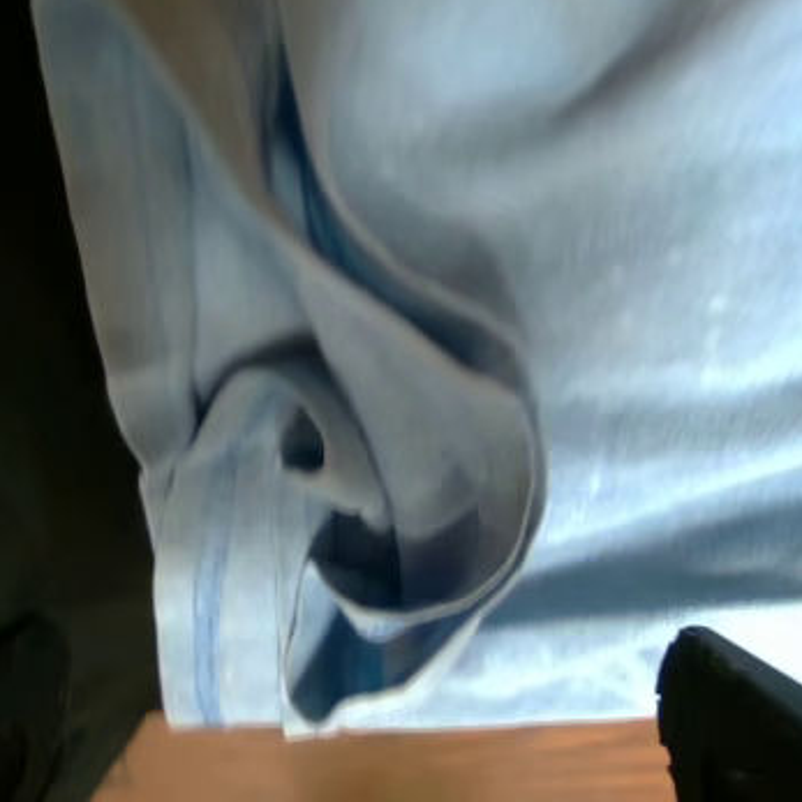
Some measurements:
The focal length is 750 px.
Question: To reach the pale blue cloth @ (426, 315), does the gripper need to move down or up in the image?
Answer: Up.

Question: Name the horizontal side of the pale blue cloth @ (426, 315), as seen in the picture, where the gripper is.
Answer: Left.

